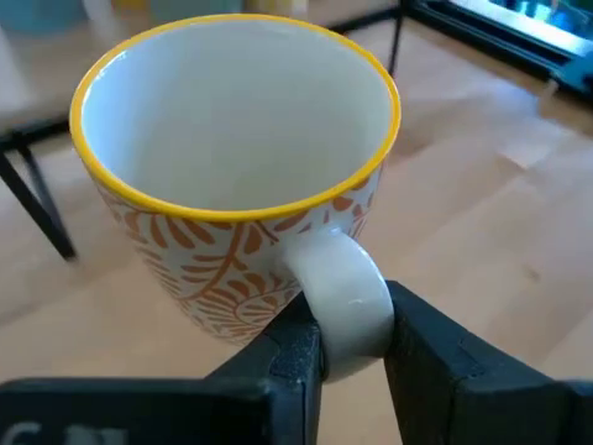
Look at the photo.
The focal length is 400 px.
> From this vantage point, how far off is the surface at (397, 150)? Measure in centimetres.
47.1 centimetres
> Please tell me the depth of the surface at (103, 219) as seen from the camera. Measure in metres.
0.412 metres
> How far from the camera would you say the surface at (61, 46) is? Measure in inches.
13.3 inches
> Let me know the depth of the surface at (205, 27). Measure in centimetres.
12.5 centimetres
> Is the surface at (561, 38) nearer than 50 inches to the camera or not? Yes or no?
Yes
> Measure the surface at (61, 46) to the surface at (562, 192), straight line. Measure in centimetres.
50.4 centimetres
